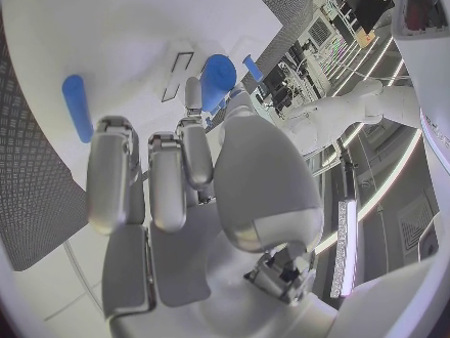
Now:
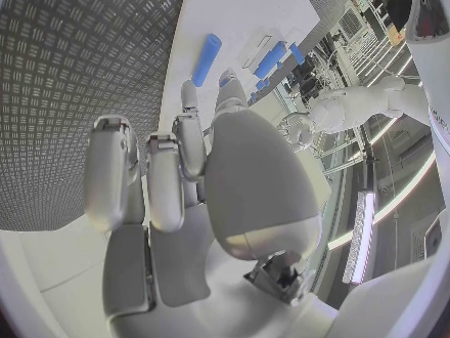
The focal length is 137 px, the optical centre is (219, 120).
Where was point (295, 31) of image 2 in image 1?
[246, 42]
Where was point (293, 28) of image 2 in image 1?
[240, 38]
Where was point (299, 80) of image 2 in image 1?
[271, 91]
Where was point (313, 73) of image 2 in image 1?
[284, 82]
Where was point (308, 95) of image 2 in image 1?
[281, 105]
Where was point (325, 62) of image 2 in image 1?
[295, 72]
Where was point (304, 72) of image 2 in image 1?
[275, 82]
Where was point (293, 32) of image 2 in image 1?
[242, 43]
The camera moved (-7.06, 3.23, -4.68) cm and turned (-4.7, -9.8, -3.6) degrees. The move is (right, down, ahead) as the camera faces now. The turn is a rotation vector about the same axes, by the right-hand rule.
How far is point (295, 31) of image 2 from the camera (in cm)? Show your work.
Match in image 1: (246, 42)
Lens distortion: too large to triangulate
Estimated depth: about 23.2 cm
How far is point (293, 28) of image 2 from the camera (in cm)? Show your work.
Match in image 1: (240, 38)
Lens distortion: too large to triangulate
Estimated depth: about 21.5 cm
